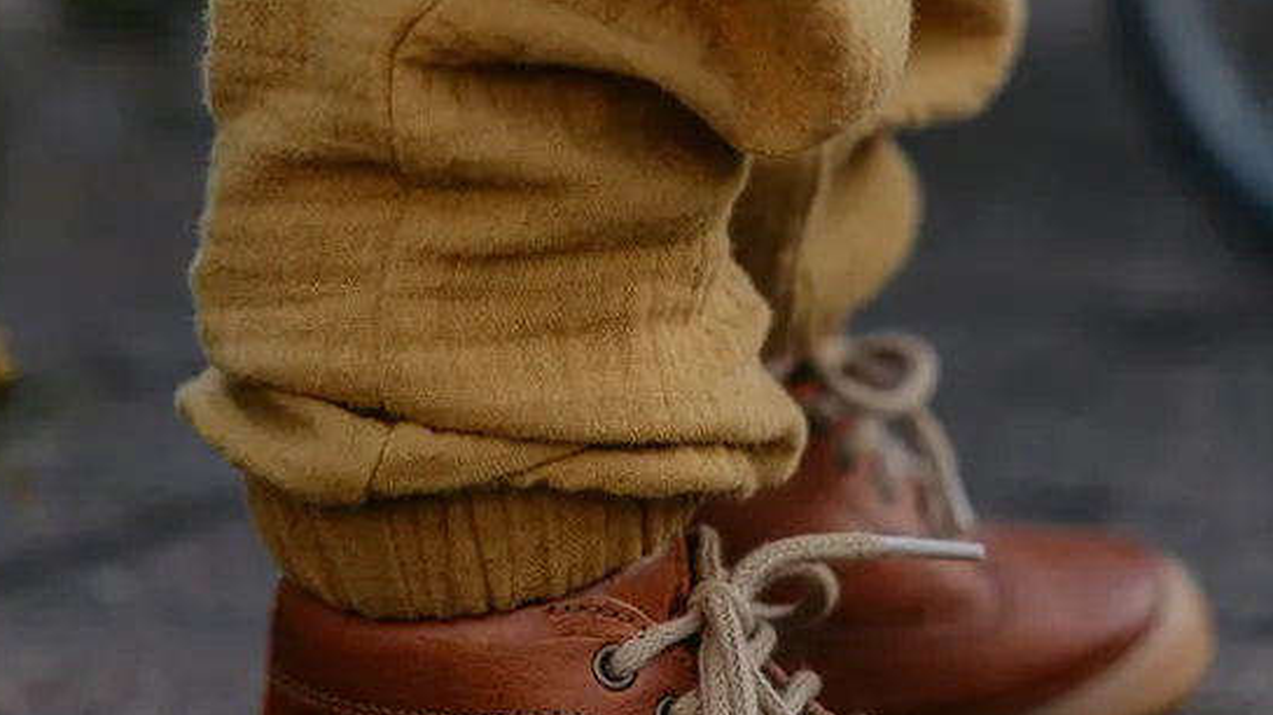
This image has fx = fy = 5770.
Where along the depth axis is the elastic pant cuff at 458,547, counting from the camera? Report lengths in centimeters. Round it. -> 87
